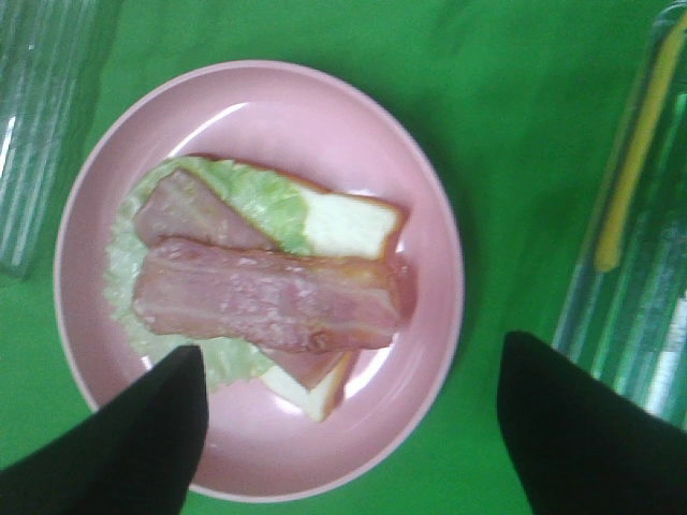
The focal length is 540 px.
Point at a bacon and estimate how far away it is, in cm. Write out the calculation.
Location: (277, 300)
Endpoints: (136, 284), (399, 313)
Apparent size = sqrt((399 - 136)^2 + (313 - 284)^2) = 265 px
Actual size: about 13.4 cm
Depth = focal length * actual size / apparent size = 540 * 13.4 / 265 = 27.3 cm
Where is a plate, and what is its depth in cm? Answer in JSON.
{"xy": [290, 117], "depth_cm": 28.1}
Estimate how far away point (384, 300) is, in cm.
24.8
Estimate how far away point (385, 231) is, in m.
0.25
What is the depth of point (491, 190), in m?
0.26
